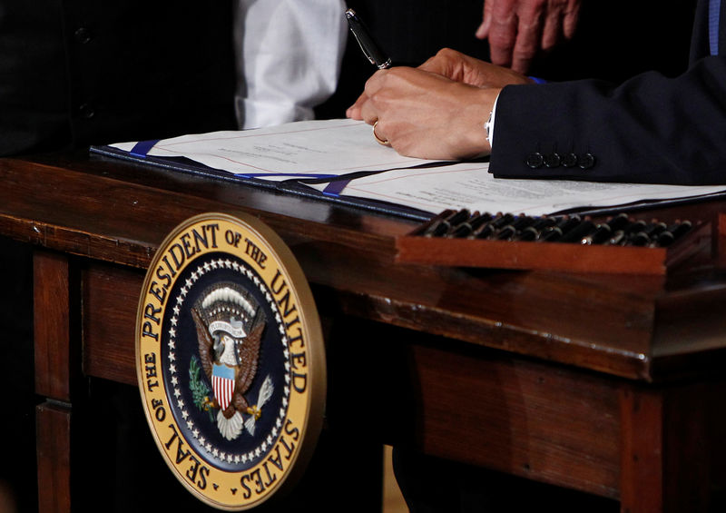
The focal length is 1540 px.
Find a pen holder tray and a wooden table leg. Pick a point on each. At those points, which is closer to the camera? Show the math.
Pen holder tray: at (548, 246), depth ~ 157.9 cm
Wooden table leg: at (53, 379), depth ~ 199.4 cm
Comparison: 157.9 < 199.4
Closer: pen holder tray
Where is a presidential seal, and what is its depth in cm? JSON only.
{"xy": [229, 360], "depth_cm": 169.8}
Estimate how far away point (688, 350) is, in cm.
146.2
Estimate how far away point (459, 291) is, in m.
1.584
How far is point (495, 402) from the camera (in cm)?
161.3
